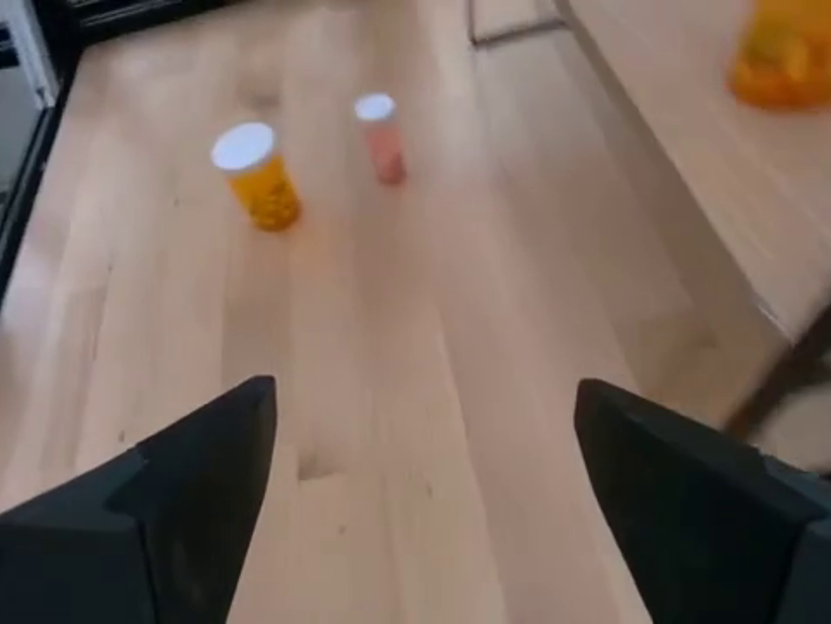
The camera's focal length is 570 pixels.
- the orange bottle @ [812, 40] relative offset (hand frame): Right: 122 mm / up: 73 mm / forward: 92 mm
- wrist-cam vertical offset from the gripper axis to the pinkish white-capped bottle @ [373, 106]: Up: 52 mm
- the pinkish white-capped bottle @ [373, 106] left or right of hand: Left
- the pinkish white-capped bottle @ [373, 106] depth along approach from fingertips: 295 mm
